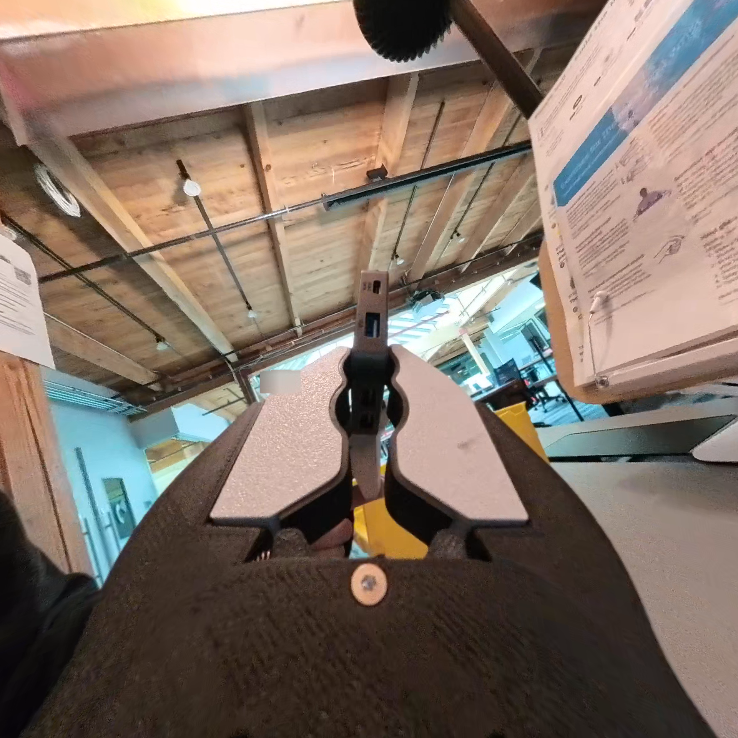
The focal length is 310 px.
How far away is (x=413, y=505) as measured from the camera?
0.07m

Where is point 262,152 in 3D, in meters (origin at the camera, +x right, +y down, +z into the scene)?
(-0.814, -1.655, 2.362)

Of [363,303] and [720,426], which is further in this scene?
[720,426]

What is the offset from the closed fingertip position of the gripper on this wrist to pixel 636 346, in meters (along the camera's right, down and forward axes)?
(0.226, -0.011, 0.117)

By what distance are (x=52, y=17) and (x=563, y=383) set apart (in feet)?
7.16

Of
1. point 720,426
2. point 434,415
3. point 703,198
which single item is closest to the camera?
point 434,415

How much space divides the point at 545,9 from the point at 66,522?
11.241ft

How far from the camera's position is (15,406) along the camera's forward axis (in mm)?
729

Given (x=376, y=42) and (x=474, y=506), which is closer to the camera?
(x=474, y=506)

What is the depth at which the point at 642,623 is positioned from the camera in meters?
0.05

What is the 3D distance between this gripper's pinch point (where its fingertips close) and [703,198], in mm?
288

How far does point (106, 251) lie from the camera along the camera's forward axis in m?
2.80

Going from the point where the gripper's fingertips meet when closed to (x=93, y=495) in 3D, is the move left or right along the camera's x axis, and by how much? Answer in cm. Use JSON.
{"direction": "left", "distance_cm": 320.7}

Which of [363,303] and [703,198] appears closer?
[363,303]

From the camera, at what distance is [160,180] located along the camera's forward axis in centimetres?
246.4

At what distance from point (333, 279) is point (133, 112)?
3.78m

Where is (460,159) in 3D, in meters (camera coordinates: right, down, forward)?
(0.966, -2.216, 3.278)

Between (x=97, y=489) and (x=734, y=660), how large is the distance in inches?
199.93

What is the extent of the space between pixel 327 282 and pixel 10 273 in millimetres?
4225

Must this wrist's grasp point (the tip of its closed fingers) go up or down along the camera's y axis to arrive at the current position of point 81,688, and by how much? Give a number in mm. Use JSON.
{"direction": "down", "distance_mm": 52}

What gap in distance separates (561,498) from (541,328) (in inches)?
124.21

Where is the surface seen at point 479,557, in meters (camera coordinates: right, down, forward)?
(0.022, 0.037, 0.061)

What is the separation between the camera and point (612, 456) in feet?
1.30

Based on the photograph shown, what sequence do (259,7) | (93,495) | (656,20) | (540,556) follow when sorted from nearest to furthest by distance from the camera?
(540,556) < (656,20) < (259,7) < (93,495)

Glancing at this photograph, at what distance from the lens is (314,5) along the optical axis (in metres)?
1.54

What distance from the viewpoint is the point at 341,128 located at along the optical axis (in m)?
2.76

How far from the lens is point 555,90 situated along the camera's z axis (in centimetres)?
43.3
